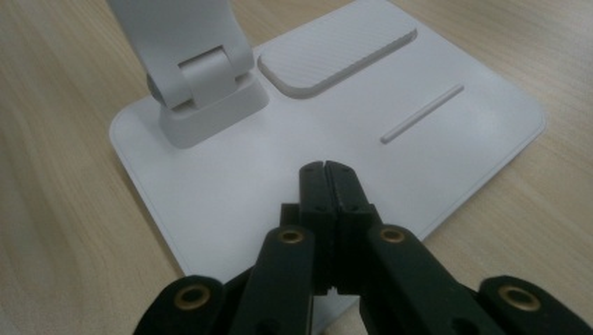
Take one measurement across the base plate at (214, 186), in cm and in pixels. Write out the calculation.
Real span ≈ 17.2 cm
Edges: (152, 215), (511, 84)
Span in the image = √((511 − 152)² + (215 − 84)²) = 382 px
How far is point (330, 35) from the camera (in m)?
0.16
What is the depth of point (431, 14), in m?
0.21
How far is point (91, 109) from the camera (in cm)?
16.5
